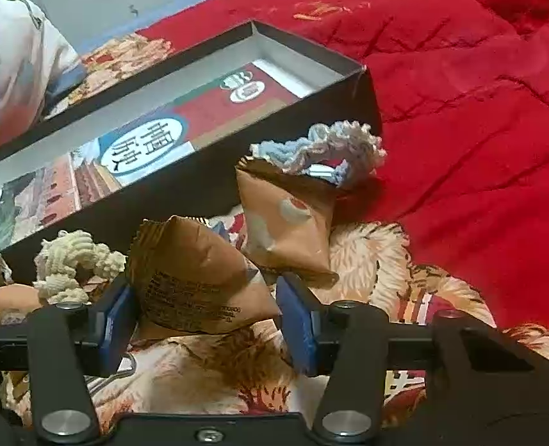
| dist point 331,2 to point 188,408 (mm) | 479 |
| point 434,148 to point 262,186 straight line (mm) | 98 |
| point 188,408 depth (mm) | 171 |
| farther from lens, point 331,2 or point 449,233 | point 331,2 |
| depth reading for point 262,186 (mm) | 205 |
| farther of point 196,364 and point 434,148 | point 434,148 |
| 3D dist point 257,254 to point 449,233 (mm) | 83 |
